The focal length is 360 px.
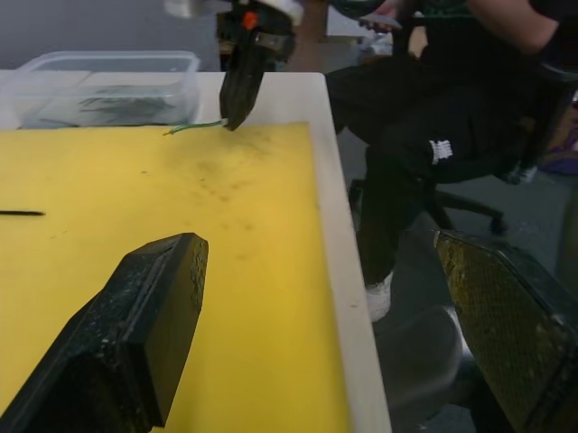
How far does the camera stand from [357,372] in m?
0.189

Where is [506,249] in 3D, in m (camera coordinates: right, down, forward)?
(0.048, 0.008, 0.077)

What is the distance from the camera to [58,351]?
5.5 centimetres

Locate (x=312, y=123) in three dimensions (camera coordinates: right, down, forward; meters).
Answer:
(0.033, -0.111, 0.433)

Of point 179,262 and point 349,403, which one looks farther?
point 349,403

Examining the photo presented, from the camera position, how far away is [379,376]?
0.190 meters

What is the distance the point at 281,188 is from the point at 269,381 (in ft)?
0.542

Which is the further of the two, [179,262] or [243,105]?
[243,105]

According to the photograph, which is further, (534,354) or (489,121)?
(489,121)

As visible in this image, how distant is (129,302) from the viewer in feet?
0.204

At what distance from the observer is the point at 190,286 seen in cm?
8.2

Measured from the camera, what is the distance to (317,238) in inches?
10.20

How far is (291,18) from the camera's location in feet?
1.009

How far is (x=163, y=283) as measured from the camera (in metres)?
0.068

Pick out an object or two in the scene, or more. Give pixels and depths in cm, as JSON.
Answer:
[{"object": "seated person", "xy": [451, 108], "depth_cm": 93.0}]

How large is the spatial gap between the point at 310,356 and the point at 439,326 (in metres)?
0.181

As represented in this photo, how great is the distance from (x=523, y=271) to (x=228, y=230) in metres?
0.214
